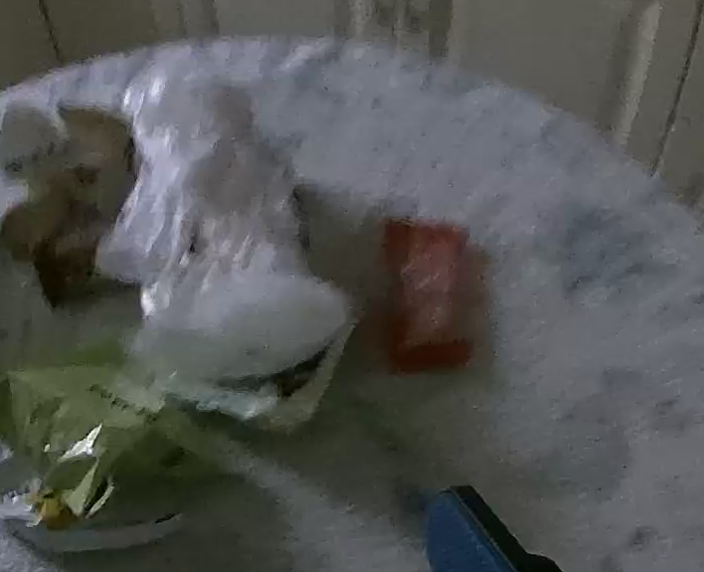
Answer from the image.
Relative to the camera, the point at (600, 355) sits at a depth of 0.232 meters.
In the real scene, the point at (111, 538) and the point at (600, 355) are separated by 0.192 meters, point to point.
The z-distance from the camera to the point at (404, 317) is 0.230 meters.
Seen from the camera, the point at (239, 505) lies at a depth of 0.184 meters.
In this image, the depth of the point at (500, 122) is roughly 0.338 meters.
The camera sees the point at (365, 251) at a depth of 0.263 meters.
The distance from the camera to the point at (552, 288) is 0.255 meters.
